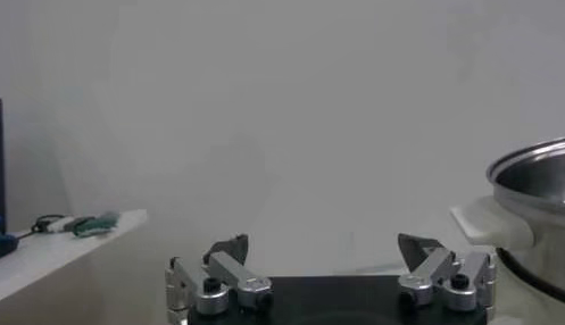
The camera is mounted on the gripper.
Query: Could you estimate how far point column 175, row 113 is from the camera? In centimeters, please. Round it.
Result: 72 cm
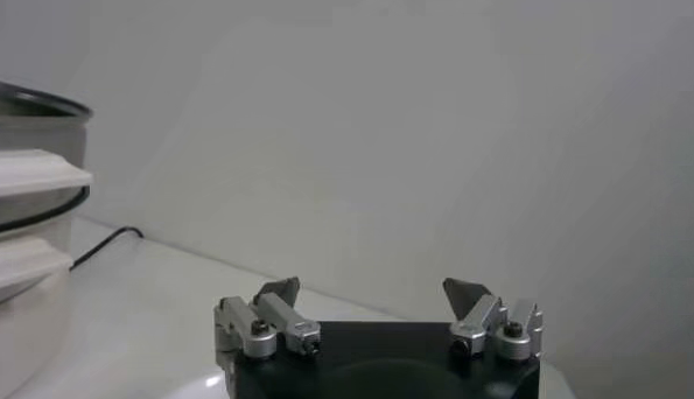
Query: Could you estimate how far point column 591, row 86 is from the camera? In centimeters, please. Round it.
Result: 46 cm
